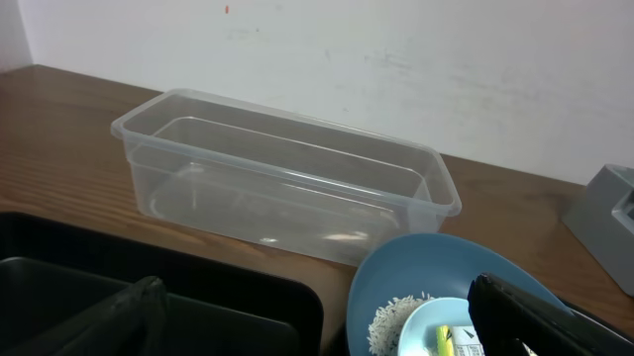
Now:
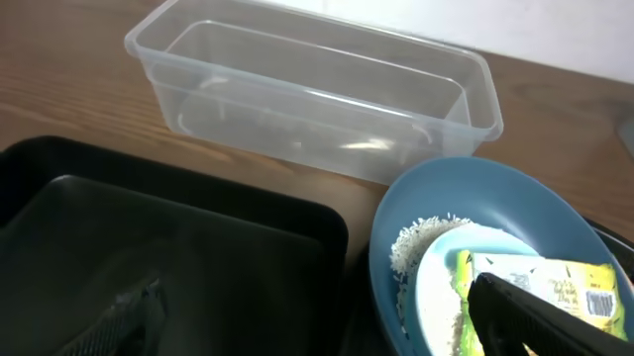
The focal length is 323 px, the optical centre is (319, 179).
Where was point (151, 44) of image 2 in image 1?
[137, 129]
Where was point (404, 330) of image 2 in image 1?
out of view
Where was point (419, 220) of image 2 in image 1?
[394, 299]
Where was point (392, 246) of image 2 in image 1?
[369, 327]
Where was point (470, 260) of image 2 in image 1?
[450, 336]
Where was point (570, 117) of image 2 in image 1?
[519, 206]
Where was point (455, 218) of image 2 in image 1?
[429, 297]
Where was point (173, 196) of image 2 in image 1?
[136, 278]
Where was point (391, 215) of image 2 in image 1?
[365, 292]
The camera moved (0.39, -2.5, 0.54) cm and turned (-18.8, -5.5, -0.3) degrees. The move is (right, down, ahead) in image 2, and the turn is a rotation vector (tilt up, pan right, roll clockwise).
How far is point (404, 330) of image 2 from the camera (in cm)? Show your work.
In image 1: out of view, so can't triangulate
Depth ≈ 21.9 cm
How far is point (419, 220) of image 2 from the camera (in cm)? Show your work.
In image 1: (394, 299)
Lens distortion: small
Without the rotation = (394, 299) rotated by (18.8, 5.5, 0.3) degrees = (421, 190)
Parallax in y = 190 - 220 = -30 px
Pixels from centre = 190 - 179 = 11 px
Depth = (focal length * move down - pixels from centre * move ahead) / parallax = (323 * (-2.5) - 11 * 0.54) / (-30) = (-807.5 - 5.94) / (-30) = -813.44 / (-30) = 27.1 cm
